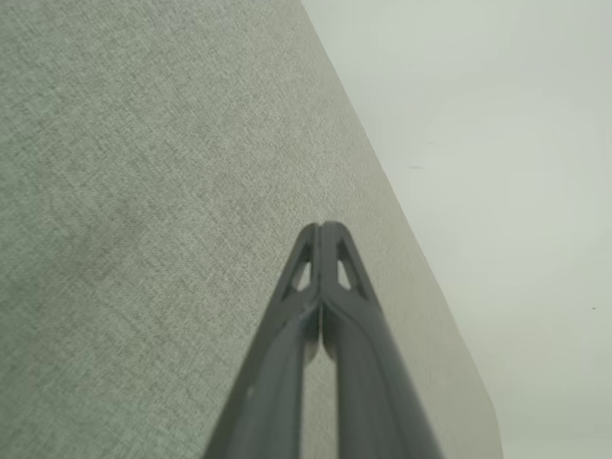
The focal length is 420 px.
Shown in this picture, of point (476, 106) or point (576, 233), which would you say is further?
point (576, 233)

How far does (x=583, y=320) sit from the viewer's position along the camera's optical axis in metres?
0.741

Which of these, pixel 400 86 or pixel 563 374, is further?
pixel 563 374

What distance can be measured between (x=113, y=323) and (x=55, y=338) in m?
0.021

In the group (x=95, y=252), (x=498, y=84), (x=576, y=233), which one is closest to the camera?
(x=95, y=252)

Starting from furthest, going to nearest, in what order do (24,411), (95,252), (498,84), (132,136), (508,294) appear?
(508,294) > (498,84) > (132,136) > (95,252) > (24,411)

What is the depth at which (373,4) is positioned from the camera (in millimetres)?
534

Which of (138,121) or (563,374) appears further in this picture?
(563,374)

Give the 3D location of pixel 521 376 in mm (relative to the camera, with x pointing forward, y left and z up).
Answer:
(842, -441, -300)

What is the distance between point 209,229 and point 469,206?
551 millimetres

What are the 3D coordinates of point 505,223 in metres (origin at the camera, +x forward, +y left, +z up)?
(0.669, -0.324, 0.009)

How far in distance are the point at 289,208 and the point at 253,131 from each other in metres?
0.055

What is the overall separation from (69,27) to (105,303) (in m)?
0.114

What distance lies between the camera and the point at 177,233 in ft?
0.629

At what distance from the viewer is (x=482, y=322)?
787mm

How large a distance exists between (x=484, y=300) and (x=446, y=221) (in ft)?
0.611

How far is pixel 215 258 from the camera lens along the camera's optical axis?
20.9 cm

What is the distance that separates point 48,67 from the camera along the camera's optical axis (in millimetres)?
157

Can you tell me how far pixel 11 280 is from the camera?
0.131 meters

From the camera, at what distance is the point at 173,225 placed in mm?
191

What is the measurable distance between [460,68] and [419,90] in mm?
59

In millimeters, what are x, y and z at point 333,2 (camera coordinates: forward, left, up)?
(540, -37, 297)

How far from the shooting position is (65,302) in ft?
0.470
